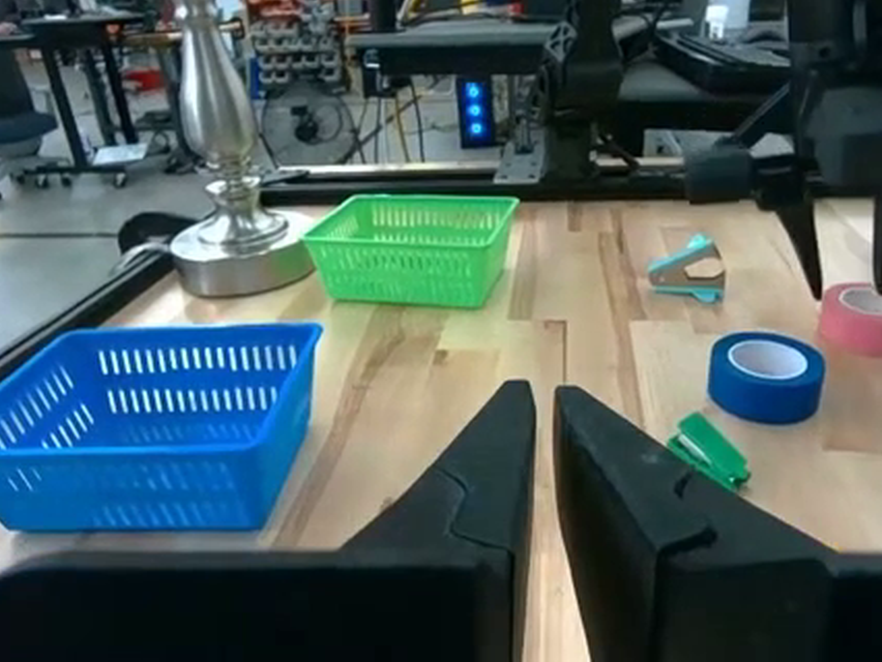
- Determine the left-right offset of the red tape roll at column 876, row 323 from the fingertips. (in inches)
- 9.5 in right.
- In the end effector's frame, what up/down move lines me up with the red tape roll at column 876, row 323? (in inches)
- 4.1 in down.
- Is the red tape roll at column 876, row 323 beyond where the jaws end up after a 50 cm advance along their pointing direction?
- No.
